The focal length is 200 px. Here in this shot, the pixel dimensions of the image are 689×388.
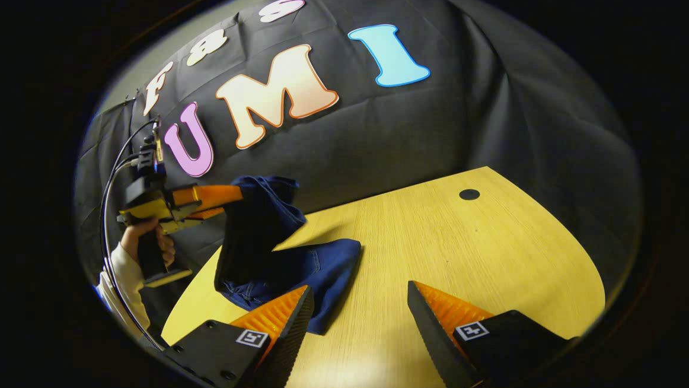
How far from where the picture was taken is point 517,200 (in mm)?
315

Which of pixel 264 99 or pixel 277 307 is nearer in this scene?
pixel 277 307

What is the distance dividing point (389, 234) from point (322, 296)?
0.217 meters

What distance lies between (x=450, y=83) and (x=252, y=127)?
65.6 cm

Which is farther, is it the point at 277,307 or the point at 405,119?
the point at 405,119

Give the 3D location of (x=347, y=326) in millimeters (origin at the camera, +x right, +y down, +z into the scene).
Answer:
(0, 232, 229)

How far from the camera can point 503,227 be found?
0.902ft

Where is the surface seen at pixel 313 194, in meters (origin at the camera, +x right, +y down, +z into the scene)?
(-0.102, 0.000, 0.628)

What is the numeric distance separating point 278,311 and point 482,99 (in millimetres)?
788

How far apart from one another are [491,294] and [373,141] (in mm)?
516

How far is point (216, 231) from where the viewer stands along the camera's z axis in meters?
0.718

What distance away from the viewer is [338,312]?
26.1 cm

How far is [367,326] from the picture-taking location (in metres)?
0.218

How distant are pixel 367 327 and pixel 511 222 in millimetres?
357

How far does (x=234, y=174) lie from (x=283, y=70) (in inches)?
17.20

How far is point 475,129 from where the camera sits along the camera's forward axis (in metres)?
0.500

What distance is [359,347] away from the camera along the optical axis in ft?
0.598

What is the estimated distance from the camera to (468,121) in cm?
49.0

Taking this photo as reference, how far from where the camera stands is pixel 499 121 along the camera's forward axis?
1.537 ft

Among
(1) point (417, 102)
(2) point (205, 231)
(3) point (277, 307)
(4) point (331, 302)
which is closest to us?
(3) point (277, 307)

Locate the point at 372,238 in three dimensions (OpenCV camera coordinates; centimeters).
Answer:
(6.3, 11.6, 42.0)

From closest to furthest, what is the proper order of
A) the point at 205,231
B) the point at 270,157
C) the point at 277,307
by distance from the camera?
the point at 277,307, the point at 270,157, the point at 205,231
